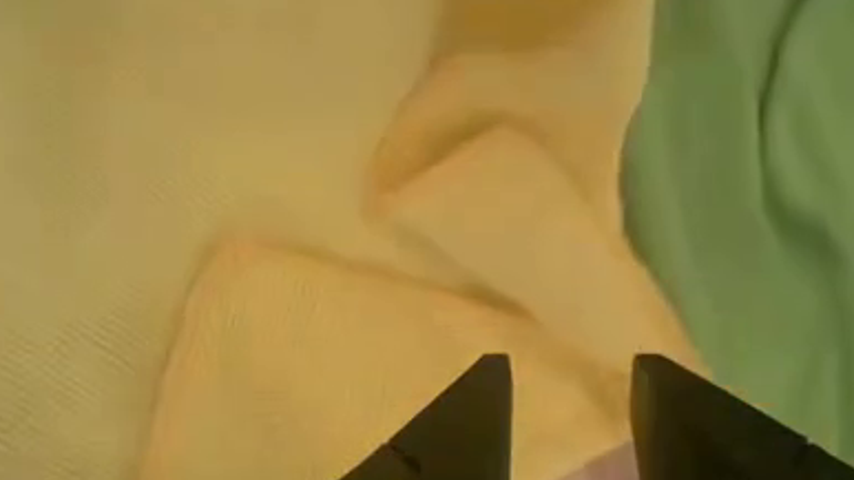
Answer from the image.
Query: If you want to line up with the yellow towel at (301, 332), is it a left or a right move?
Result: left
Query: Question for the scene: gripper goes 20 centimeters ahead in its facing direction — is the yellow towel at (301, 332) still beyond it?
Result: No
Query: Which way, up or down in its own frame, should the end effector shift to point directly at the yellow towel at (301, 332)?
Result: Down
